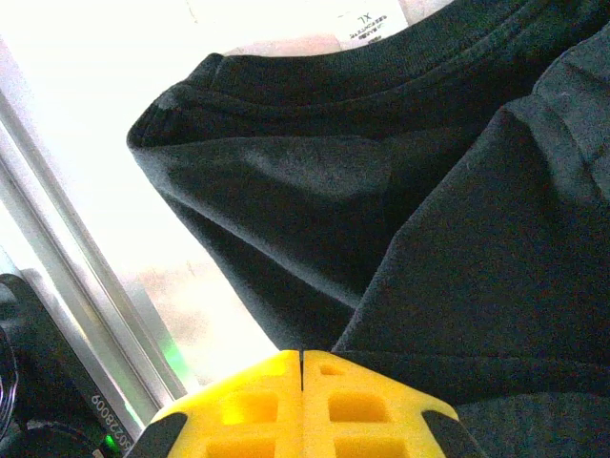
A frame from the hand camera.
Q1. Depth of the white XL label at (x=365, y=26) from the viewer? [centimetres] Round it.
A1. I'd say 16 cm.

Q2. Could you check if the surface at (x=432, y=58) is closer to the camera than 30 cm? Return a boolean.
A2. true

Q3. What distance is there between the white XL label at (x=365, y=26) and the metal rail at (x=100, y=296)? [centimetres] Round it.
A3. It's about 18 cm.

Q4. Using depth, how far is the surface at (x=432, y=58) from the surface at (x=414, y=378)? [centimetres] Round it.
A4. Somewhere around 12 cm.

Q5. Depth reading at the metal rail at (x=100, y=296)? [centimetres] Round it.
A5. It's about 19 cm away.

